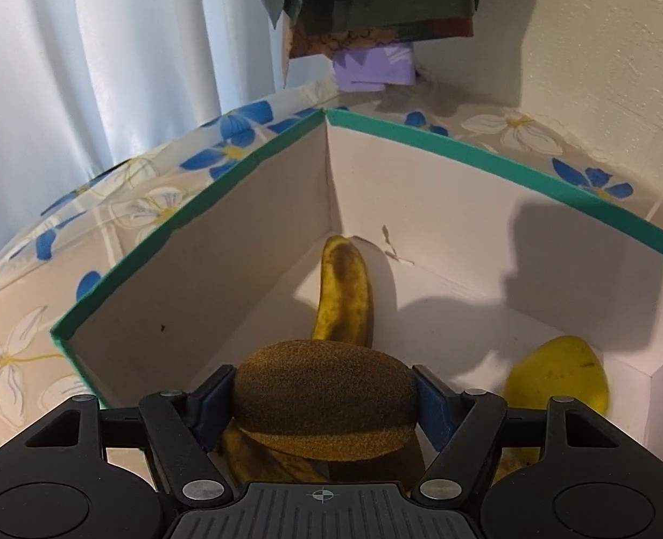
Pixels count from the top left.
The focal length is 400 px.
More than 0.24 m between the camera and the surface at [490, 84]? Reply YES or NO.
YES
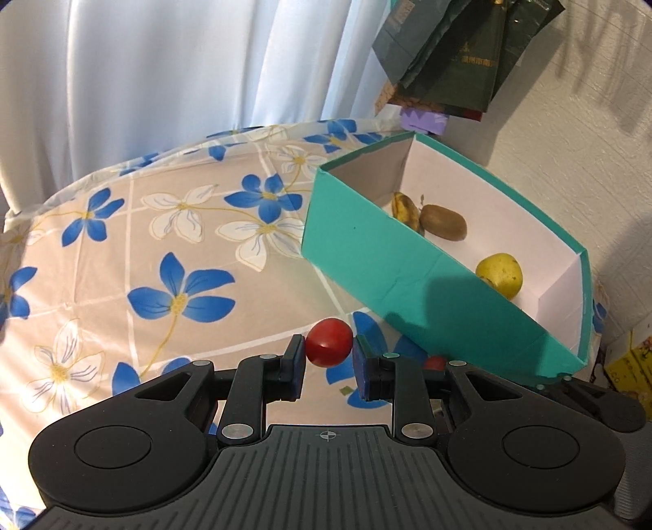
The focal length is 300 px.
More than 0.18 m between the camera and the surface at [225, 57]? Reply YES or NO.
YES
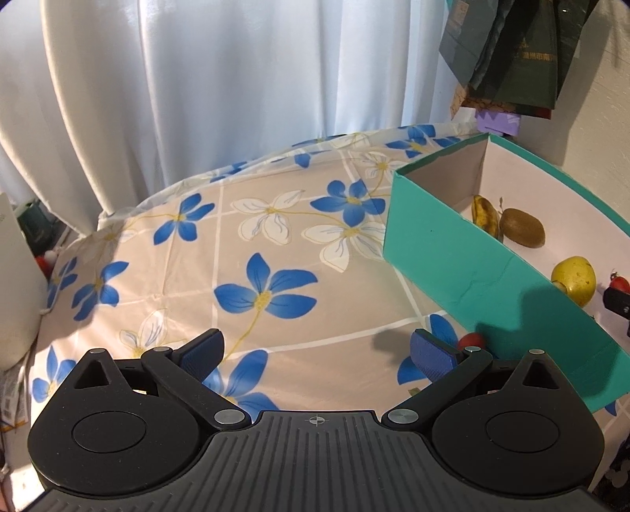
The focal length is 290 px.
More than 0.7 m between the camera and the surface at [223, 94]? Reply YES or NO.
NO
